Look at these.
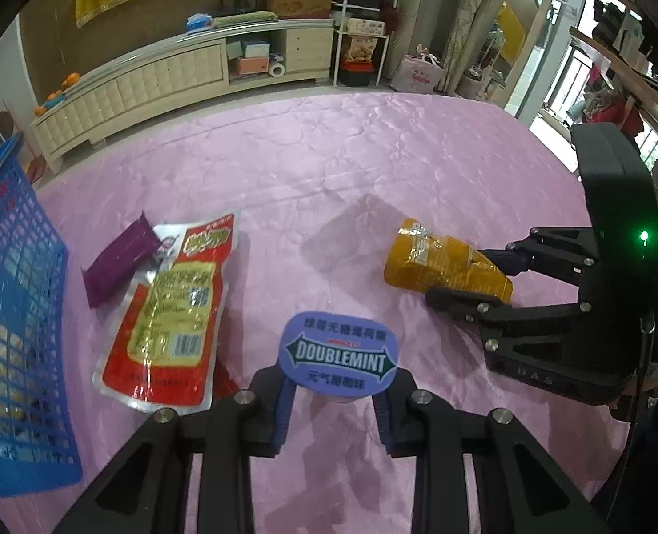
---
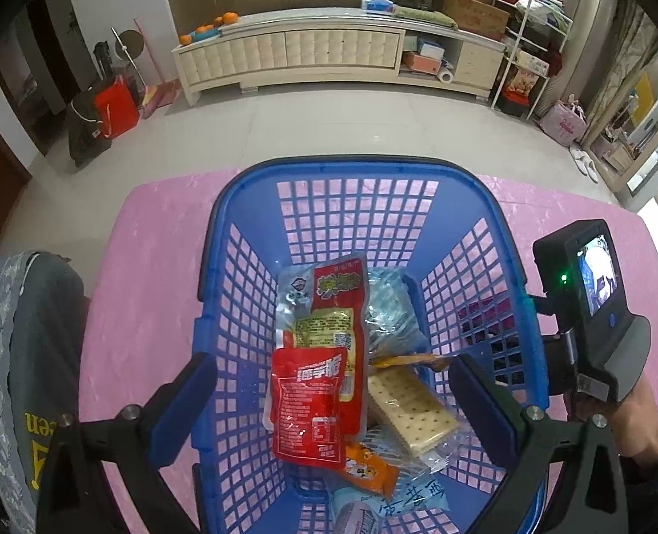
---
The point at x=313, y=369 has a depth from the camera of 18.2cm.
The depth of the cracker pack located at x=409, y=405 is 16.5cm.
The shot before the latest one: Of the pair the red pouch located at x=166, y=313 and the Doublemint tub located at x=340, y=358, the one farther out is the red pouch.
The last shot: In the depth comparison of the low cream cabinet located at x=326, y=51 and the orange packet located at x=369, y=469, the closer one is the orange packet.
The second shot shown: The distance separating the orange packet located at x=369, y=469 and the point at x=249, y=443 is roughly 7.4cm.
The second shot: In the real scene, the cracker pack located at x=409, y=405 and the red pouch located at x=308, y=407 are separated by 6.9cm, point to point.
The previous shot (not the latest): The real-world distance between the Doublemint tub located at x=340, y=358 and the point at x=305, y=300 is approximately 10.7cm.
